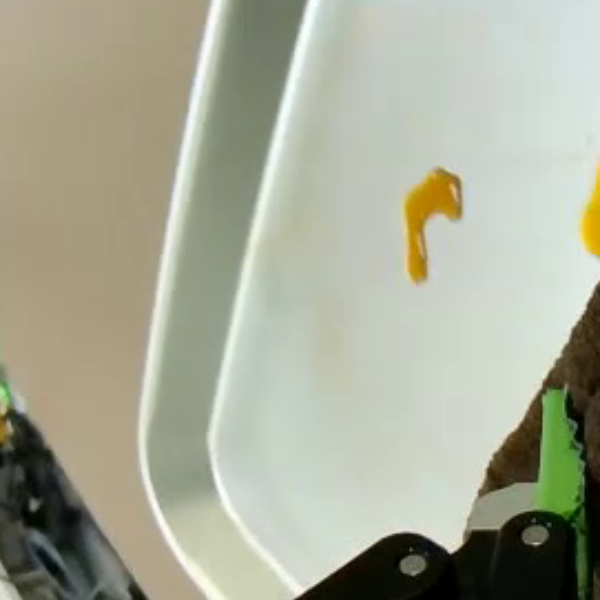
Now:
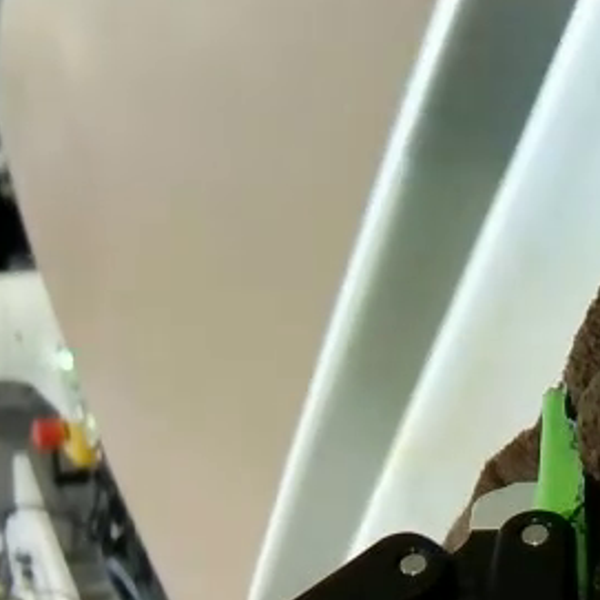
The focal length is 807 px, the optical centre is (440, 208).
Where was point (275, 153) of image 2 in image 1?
[136, 41]
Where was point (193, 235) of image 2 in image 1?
[74, 137]
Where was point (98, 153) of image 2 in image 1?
out of view
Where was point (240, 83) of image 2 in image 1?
out of view
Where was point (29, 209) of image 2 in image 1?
out of view
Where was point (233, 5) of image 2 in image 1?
out of view
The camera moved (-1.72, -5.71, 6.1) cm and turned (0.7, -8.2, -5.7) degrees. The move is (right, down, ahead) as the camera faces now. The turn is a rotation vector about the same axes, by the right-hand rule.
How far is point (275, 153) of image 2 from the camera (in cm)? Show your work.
Match in image 1: (136, 41)
Lens distortion: too large to triangulate
Estimated depth: about 27.3 cm
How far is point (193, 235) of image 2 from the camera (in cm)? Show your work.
Match in image 1: (74, 137)
Lens distortion: too large to triangulate
Estimated depth: about 33.5 cm
